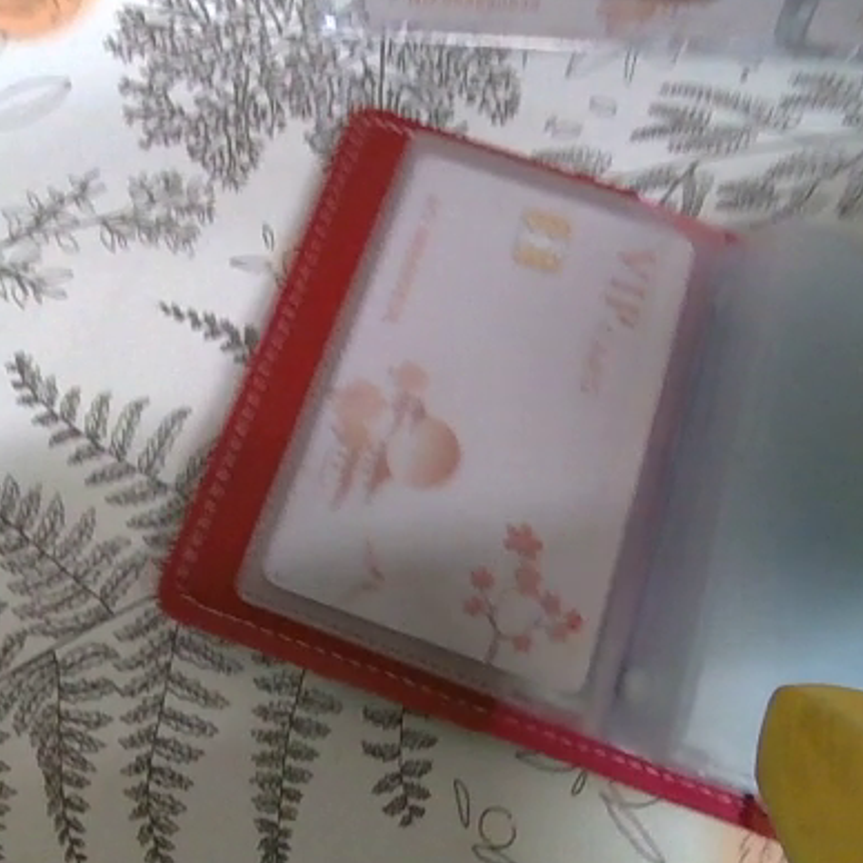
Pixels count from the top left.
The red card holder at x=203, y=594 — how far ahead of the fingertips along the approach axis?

Around 50 millimetres.

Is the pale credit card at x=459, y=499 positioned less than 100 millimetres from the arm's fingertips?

Yep.

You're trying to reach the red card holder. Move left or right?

Left.

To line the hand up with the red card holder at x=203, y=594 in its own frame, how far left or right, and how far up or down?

22 millimetres to the left / 20 millimetres down.

